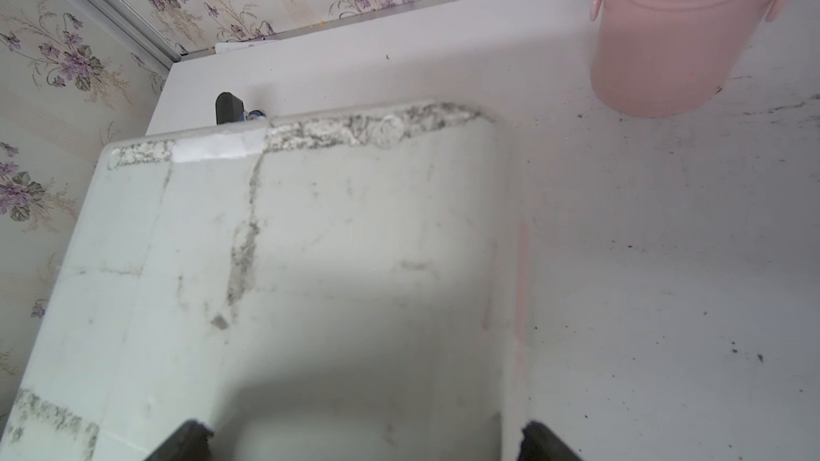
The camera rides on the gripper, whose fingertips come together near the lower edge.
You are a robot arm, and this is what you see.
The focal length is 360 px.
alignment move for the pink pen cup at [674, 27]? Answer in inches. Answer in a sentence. Shift it 7.6 inches right and 3.8 inches up.
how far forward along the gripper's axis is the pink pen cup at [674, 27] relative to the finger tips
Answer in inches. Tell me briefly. 7.6 inches more.
